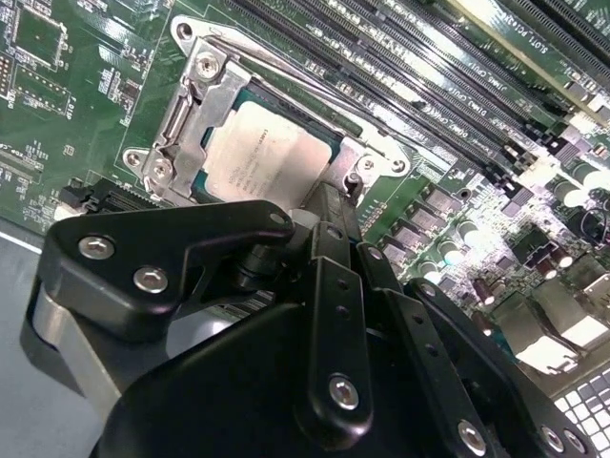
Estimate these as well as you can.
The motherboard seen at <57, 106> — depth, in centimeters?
15.0

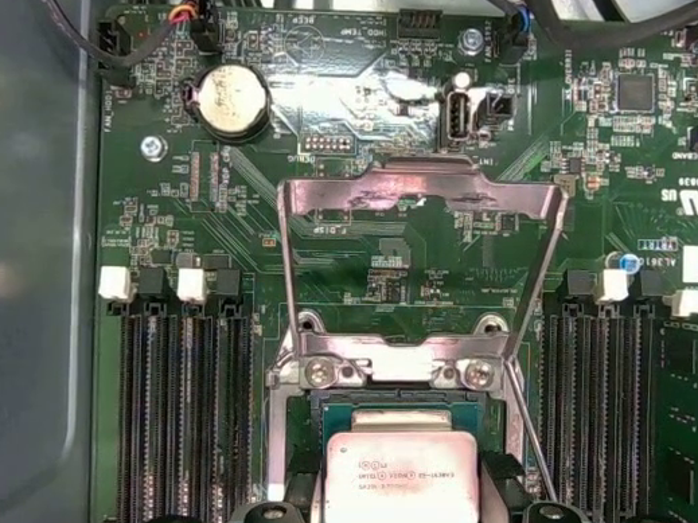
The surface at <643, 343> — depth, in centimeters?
15.6

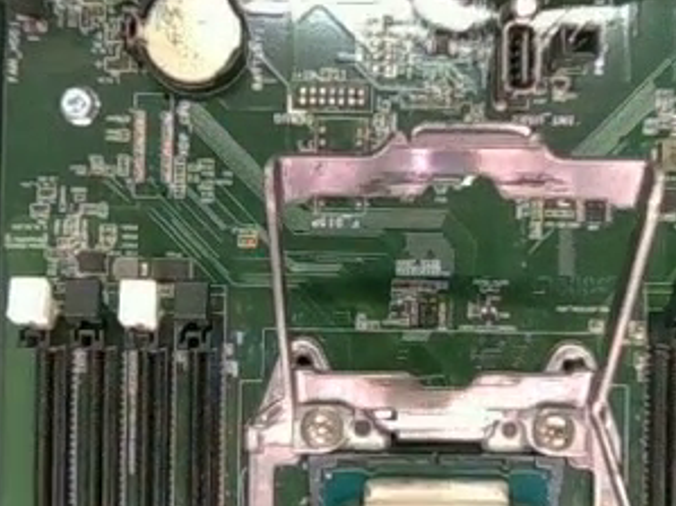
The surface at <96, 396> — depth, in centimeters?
18.6

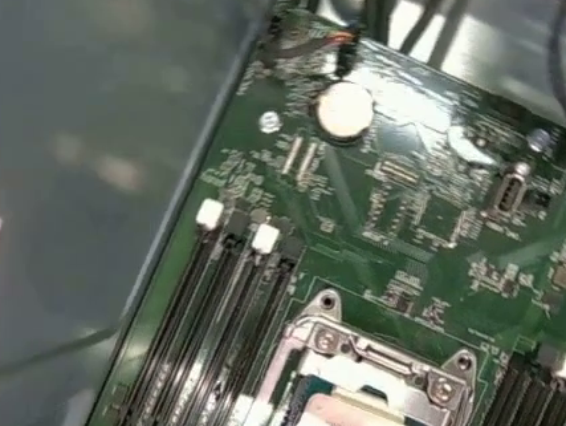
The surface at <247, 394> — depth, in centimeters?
19.2

